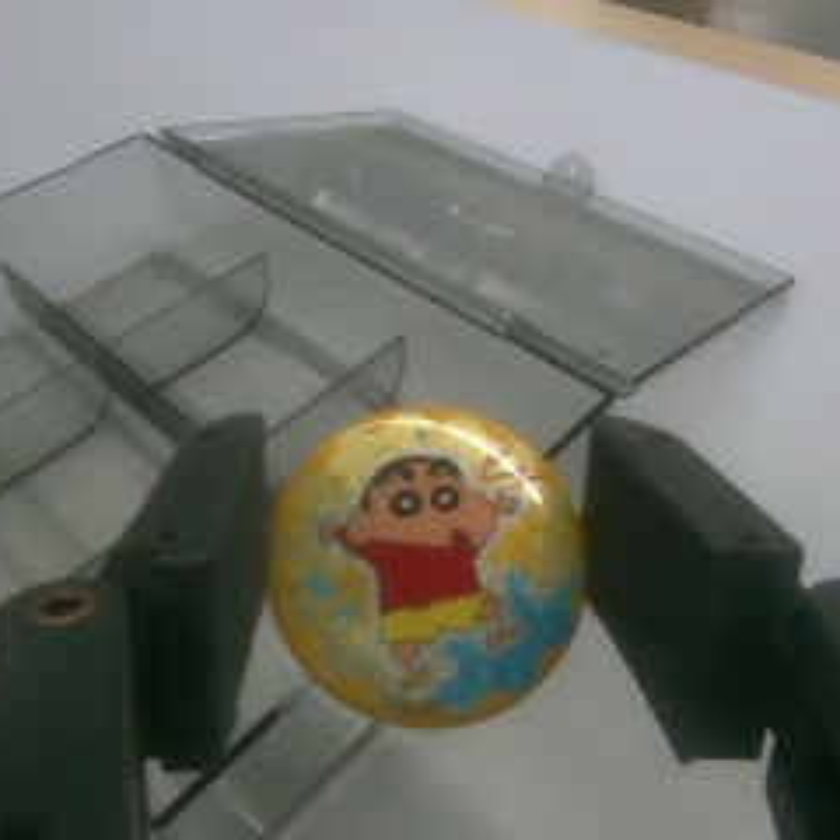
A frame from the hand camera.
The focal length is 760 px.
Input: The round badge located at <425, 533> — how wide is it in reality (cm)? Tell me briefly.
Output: The round badge located at <425, 533> is roughly 3.6 cm across.
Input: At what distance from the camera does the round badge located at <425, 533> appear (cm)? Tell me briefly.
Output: The distance from the camera to the round badge located at <425, 533> is 8.5 cm.
